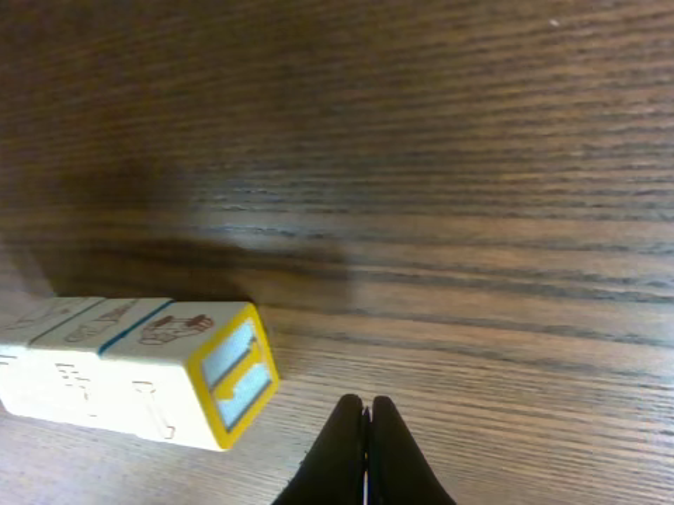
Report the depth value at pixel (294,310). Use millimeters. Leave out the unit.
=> 129
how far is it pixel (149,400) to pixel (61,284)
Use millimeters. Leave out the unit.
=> 77
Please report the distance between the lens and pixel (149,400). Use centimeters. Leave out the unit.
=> 12.1
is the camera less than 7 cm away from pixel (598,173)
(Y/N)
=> N
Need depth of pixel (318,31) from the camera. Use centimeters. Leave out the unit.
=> 9.6
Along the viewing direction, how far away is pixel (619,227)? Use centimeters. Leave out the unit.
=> 8.6
